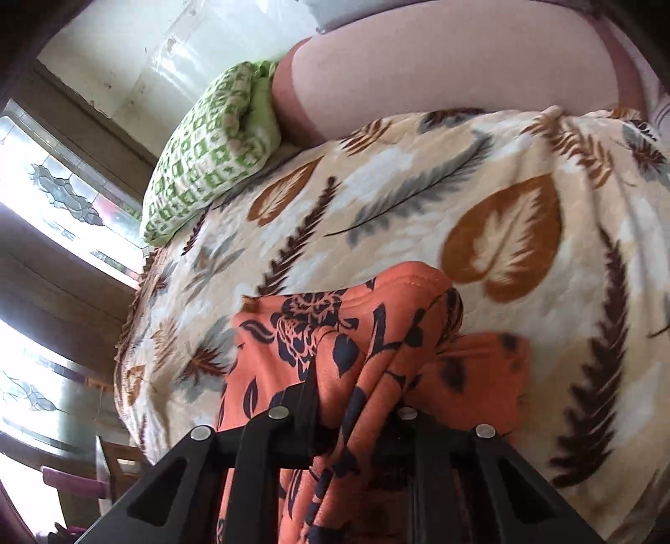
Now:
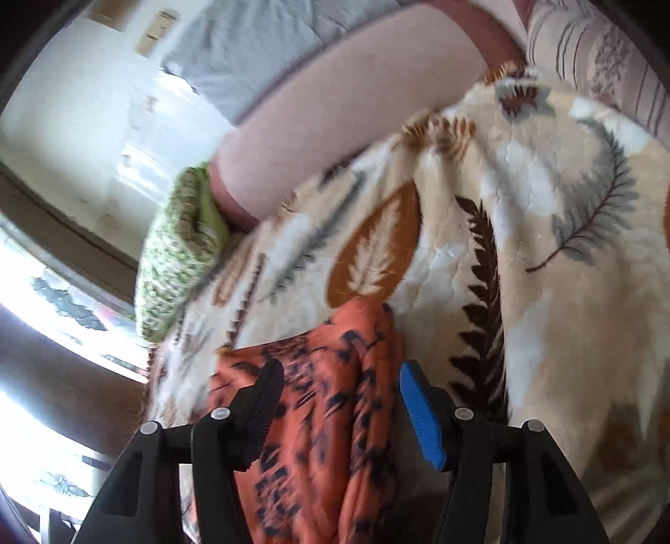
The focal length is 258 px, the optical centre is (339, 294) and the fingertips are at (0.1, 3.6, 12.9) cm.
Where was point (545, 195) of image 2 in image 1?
[663, 269]
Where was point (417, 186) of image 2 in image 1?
[556, 187]
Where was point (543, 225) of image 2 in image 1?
[658, 297]
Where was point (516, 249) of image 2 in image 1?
[642, 310]
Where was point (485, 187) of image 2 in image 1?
[626, 231]
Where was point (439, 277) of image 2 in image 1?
[576, 298]
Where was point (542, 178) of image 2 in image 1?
[662, 251]
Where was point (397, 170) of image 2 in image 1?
[536, 156]
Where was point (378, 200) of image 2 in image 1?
[516, 178]
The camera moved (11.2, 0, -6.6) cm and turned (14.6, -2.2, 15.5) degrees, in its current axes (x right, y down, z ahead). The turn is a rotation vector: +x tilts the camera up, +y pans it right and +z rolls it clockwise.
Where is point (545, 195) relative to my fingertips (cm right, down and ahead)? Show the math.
In image 1: (663, 269)
Lens distortion: too large to triangulate
Depth by eye ≈ 14.4 cm
Right of the camera ≈ 16.3 cm
Down from the camera ≈ -7.9 cm
Offset = (right, down, depth) - fingertips = (16.3, -7.9, 14.4) - (0.1, 3.6, 12.9) = (16.2, -11.5, 1.5) cm
Between the fingers? no
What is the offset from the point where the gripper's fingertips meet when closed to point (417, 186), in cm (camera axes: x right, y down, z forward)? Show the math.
In image 1: (556, 187)
Lens distortion: too large to triangulate
Depth by eye ≈ 26.0 cm
Right of the camera ≈ 8.7 cm
Down from the camera ≈ -12.0 cm
Offset = (right, down, depth) - fingertips = (8.7, -12.0, 26.0) - (0.1, 3.6, 12.9) = (8.6, -15.6, 13.1) cm
Between the fingers? no
